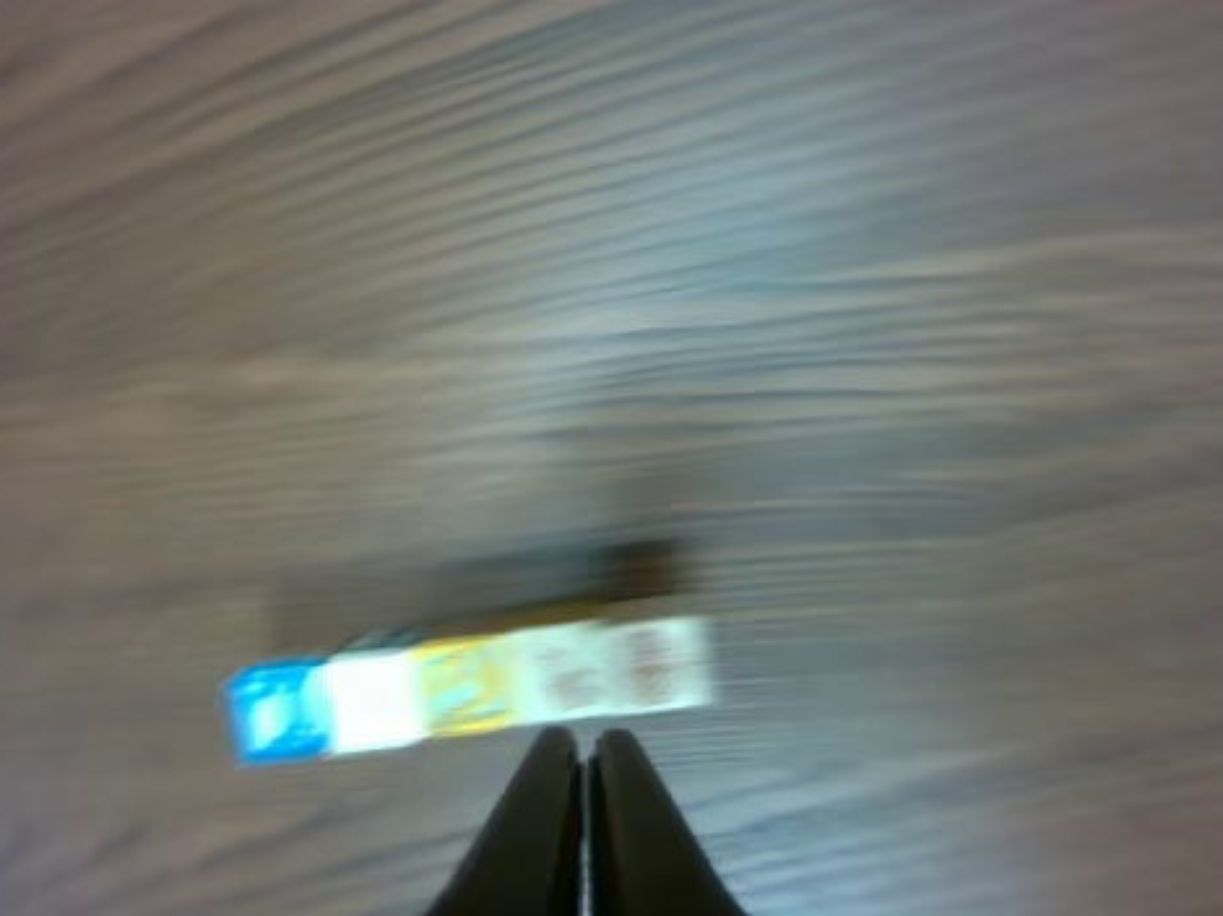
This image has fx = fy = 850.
Find the distance between the block located at (x=464, y=664) and the camera. Use cm. Tell me briefly.
Answer: Roughly 26.4 centimetres from the viewpoint.
gripper aperture needed for the block located at (x=464, y=664) (cm)? Tell me briefly.
Answer: Something like 2.8 centimetres.
